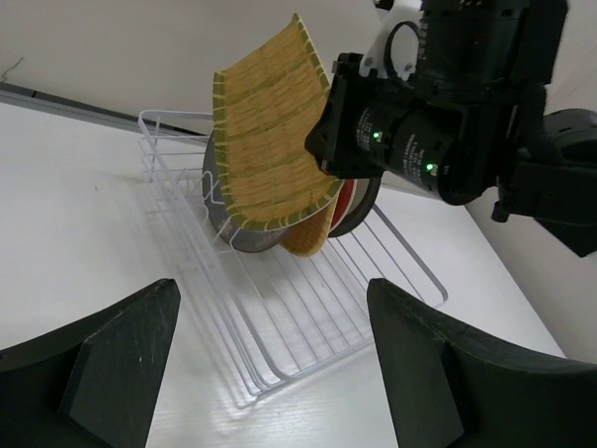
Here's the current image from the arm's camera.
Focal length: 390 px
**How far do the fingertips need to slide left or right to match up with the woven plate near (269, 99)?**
1.2 centimetres to the left.

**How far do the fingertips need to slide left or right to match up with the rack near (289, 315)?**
1.0 centimetres to the right.

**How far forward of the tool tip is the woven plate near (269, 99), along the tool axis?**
Approximately 31.0 centimetres.

